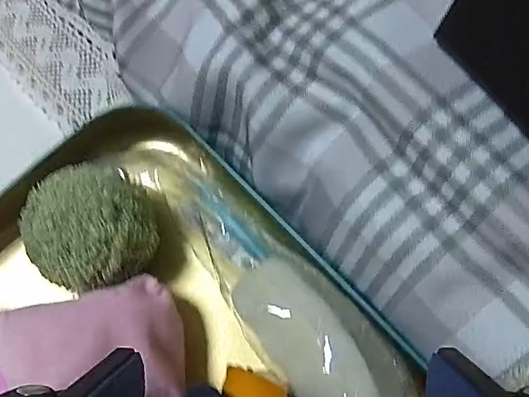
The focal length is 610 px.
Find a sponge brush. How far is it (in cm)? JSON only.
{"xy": [90, 232], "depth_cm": 24.7}
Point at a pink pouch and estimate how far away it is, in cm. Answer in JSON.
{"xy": [40, 343], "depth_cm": 23.0}
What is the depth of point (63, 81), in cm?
34.9
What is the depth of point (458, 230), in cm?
22.3
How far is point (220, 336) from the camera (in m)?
0.272
